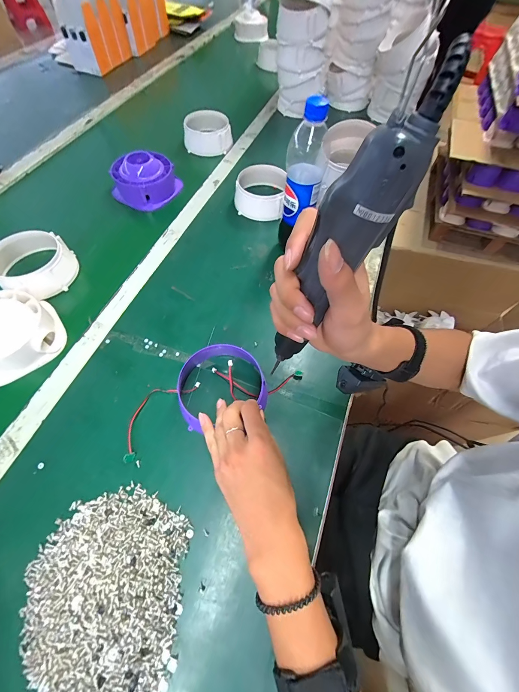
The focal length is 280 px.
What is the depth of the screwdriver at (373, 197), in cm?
19.0
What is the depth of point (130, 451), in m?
0.387
